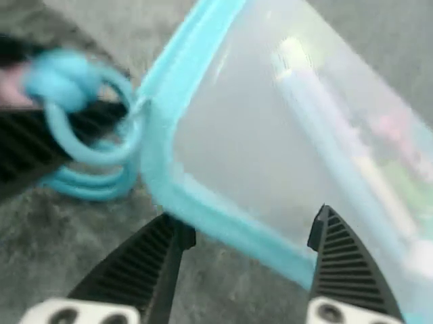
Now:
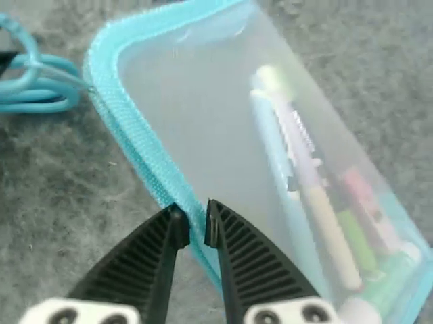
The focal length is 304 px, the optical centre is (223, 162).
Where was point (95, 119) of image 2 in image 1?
[144, 198]
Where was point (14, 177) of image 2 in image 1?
[43, 251]
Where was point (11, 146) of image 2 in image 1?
[48, 213]
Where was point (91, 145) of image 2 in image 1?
[136, 224]
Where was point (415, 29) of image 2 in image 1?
out of view
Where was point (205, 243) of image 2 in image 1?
on the gripper
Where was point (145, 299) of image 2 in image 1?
on the gripper
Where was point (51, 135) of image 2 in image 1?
[96, 208]
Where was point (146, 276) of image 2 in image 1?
on the gripper
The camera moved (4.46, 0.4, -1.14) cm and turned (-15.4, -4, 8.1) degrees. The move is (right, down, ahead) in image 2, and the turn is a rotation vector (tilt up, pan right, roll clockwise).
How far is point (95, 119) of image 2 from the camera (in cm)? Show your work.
In image 1: (144, 198)
Lens distortion: small
With the camera's turn undone = (144, 198) rotated by (15.4, 4, -8.1) degrees = (166, 125)
Disparity in x = 166 - 95 = 71 px
Pixels from centre = 166 - 223 = -57 px
Depth = (focal length × move right - pixels from centre × move ahead) / disparity = (304 × 4.46 - (-57) × (-1.14)) / 71 = (1355.84 - 64.98) / 71 = 1290.86 / 71 = 18.2 cm
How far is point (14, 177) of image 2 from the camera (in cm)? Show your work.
In image 1: (43, 251)
Lens distortion: small
With the camera's turn undone = (43, 251) rotated by (15.4, 4, -8.1) degrees = (86, 186)
Disparity in x = 86 - 14 = 72 px
Pixels from centre = 86 - 223 = -137 px
Depth = (focal length × move right - pixels from centre × move ahead) / disparity = (304 × 4.46 - (-137) × (-1.14)) / 72 = (1355.84 - 156.18) / 72 = 1199.66 / 72 = 16.7 cm
